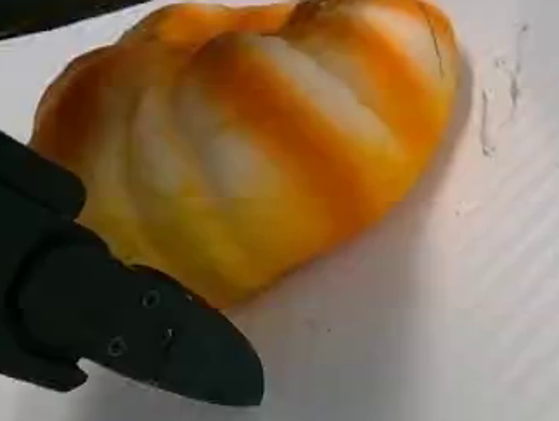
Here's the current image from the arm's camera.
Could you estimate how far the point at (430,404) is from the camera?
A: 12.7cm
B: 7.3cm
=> A
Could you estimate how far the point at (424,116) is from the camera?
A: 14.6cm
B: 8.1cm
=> A
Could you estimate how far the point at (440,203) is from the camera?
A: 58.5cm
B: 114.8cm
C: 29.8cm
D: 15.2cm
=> D
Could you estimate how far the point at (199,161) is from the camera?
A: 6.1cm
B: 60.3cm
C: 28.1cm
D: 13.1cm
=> D
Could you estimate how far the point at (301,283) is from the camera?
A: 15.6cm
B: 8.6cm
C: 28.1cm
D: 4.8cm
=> A
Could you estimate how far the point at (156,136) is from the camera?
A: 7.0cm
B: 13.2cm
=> B
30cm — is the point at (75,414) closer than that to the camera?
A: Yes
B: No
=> A
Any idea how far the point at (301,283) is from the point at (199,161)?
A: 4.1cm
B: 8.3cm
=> A
